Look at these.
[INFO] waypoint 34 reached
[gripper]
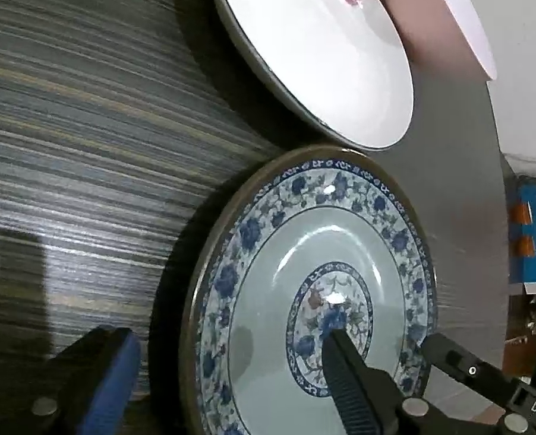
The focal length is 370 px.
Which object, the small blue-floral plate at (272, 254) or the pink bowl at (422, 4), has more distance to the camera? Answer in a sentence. Out of the small blue-floral plate at (272, 254) and the pink bowl at (422, 4), the one further from the camera is the pink bowl.
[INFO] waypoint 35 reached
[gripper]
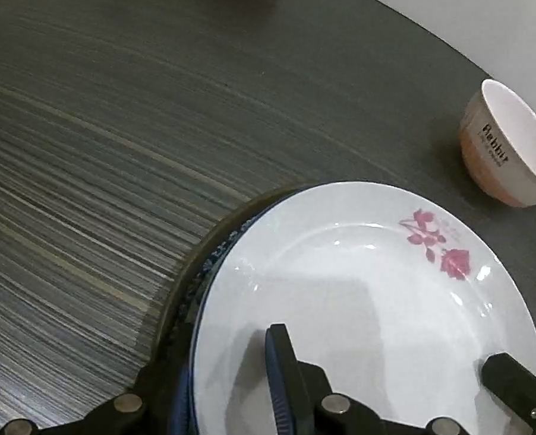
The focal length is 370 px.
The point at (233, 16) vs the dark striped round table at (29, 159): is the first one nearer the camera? No.
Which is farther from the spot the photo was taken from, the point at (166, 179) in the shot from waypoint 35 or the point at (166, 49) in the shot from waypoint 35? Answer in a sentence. Comparing the point at (166, 49) in the shot from waypoint 35 and the point at (166, 179) in the shot from waypoint 35, the more distant object is the point at (166, 49) in the shot from waypoint 35.
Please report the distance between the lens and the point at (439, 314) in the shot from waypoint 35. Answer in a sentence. Measured from the camera, the point at (439, 314) in the shot from waypoint 35 is 17.2 cm away.
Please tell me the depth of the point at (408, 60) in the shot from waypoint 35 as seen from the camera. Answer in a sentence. The z-distance from the camera to the point at (408, 60) in the shot from waypoint 35 is 34.1 cm.
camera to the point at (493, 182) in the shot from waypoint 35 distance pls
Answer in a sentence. The point at (493, 182) in the shot from waypoint 35 appears at a camera distance of 24.8 cm.
